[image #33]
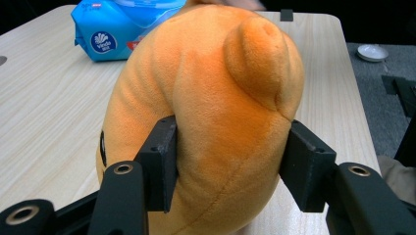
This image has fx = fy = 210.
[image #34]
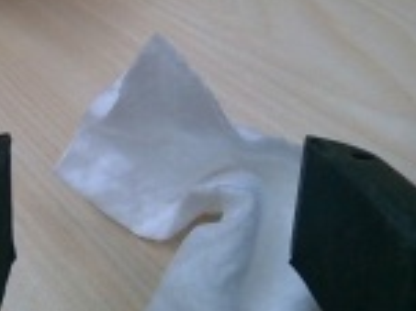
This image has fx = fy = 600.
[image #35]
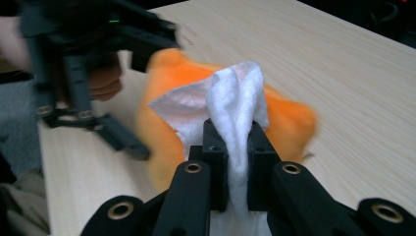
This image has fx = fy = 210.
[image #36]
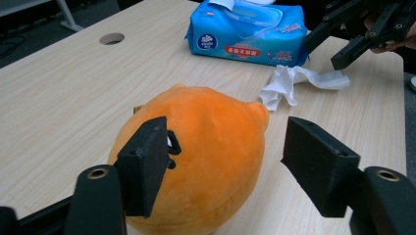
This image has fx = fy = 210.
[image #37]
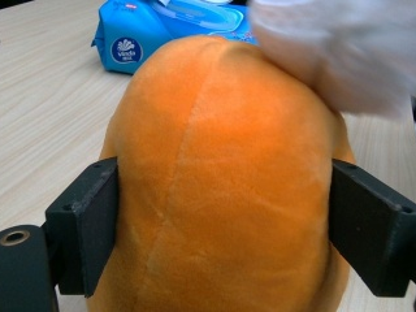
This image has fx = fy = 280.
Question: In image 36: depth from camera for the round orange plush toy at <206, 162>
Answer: 14.2 centimeters.

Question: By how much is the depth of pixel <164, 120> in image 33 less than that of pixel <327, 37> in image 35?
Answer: 33.1 centimeters.

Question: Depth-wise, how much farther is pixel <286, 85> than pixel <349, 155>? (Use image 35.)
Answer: 8.2 centimeters.

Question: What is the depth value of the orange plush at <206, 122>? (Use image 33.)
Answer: 7.7 centimeters.

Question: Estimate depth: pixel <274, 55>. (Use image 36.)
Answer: 35.5 centimeters.

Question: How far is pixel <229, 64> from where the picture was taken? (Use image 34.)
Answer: 20.9 centimeters.

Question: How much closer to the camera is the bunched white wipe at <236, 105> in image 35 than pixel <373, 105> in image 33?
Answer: 97.6 centimeters.

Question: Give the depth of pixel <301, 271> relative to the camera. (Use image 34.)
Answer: 10.6 centimeters.

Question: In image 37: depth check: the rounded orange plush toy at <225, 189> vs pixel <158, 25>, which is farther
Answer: Pixel <158, 25>.

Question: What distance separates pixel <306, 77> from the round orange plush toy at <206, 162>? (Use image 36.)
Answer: 24.1 centimeters.

